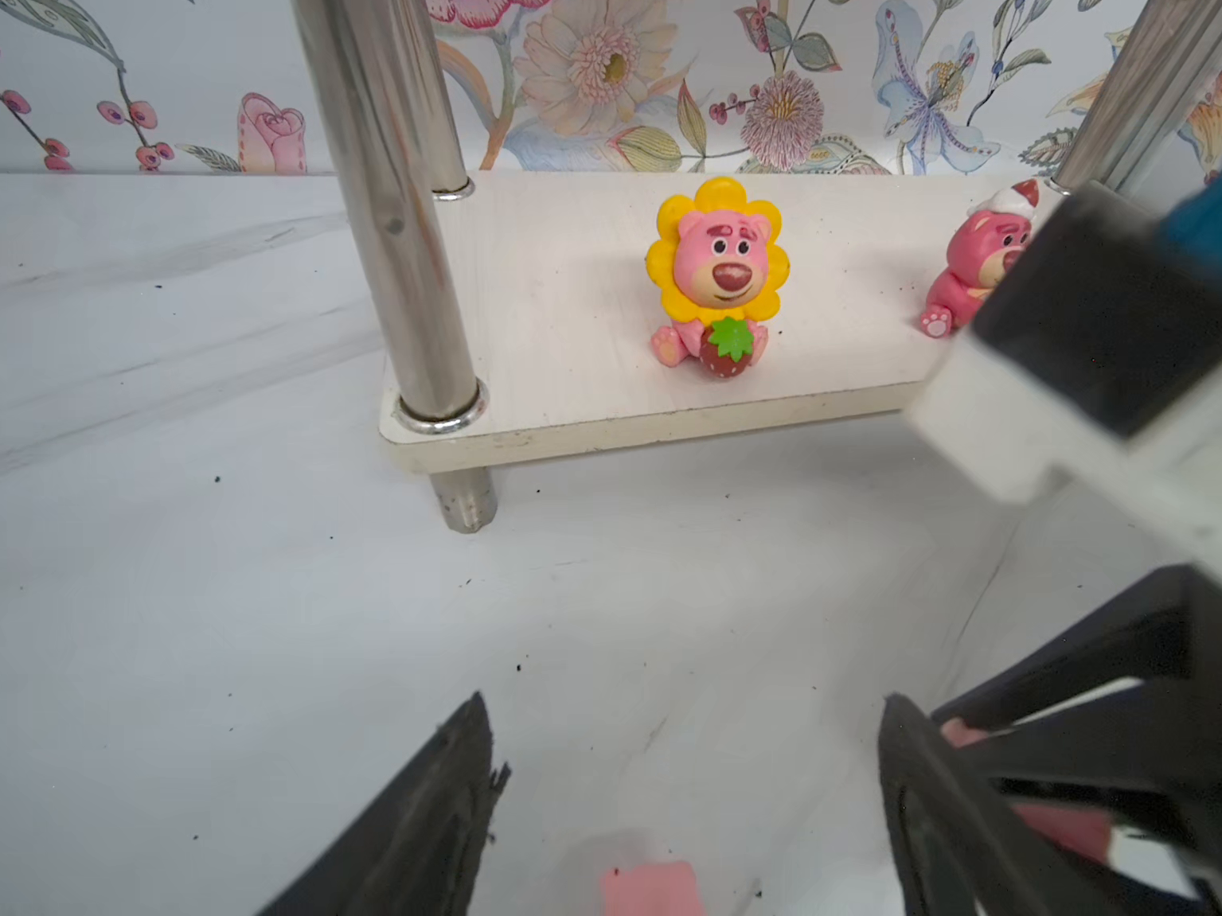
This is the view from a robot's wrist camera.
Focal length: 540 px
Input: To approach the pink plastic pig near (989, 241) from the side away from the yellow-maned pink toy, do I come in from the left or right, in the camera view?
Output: right
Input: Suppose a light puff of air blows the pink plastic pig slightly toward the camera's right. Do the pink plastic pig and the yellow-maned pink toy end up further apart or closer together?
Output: further apart
